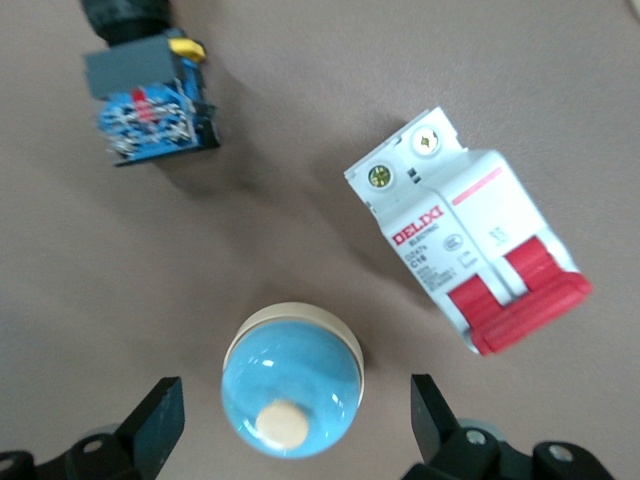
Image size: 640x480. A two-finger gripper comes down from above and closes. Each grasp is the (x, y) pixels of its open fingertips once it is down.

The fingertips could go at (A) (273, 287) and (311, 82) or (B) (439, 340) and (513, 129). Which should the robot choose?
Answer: B

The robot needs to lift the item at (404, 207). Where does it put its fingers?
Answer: [[369, 270], [527, 160]]

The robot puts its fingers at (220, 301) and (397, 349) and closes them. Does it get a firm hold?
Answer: No

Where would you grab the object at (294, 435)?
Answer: [[210, 343], [382, 392]]

